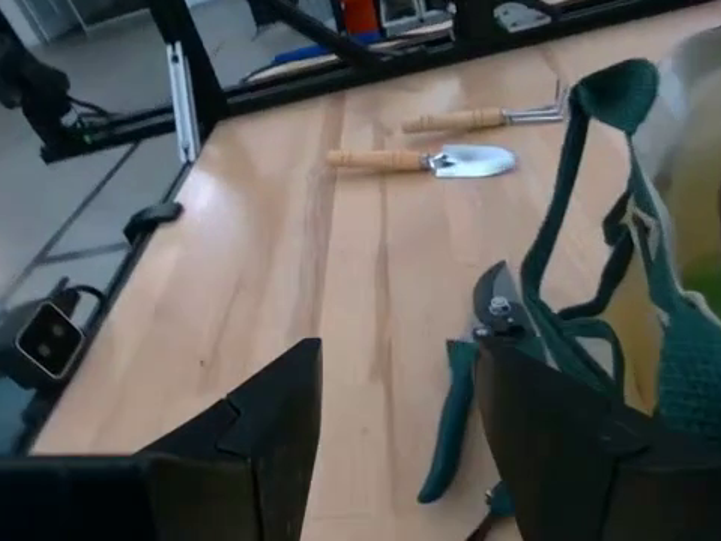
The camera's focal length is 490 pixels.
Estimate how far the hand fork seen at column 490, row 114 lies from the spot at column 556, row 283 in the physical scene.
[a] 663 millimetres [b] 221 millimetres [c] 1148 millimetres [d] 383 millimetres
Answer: [b]
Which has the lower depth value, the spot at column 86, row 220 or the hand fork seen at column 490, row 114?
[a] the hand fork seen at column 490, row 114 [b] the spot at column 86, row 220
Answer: [a]
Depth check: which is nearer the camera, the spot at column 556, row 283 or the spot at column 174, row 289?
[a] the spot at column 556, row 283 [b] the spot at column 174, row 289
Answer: [a]
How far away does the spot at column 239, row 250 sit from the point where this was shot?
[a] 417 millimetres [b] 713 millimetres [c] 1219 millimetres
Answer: [a]
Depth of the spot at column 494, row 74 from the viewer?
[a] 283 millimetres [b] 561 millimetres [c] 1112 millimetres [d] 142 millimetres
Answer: [b]
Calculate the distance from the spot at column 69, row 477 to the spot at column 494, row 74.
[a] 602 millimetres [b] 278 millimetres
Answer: [a]
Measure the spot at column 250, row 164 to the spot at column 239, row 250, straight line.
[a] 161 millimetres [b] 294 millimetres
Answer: [a]
